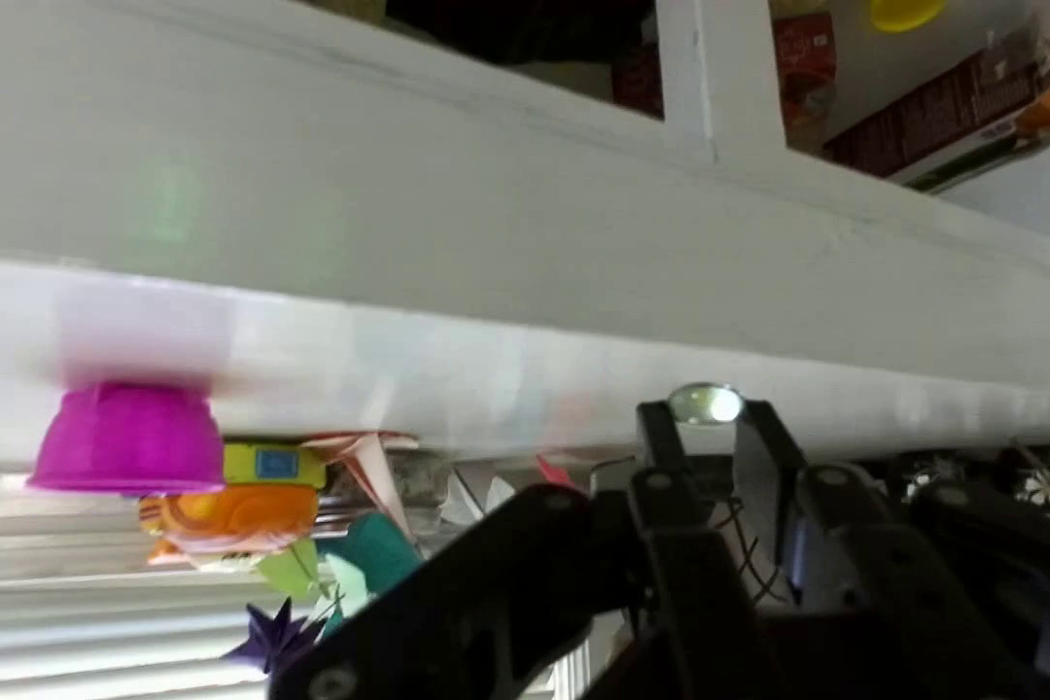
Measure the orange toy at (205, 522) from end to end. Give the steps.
Physical size ~ 10.1 cm
Endpoints: (143, 528), (316, 513)
Size in pixels = sqrt((316 - 143)**2 + (528 - 513)**2) = 174 px
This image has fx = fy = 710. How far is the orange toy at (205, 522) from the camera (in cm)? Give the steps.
Depth = focal length * physical size / size in pixels = 710 * 10.1 / 174 = 41.2 cm
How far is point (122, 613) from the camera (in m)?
0.507
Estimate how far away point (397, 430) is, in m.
0.374
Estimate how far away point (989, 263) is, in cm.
32.3
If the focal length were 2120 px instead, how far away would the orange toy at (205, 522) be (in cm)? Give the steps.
Depth = focal length * physical size / size in pixels = 2120 * 10.1 / 174 = 123.1 cm
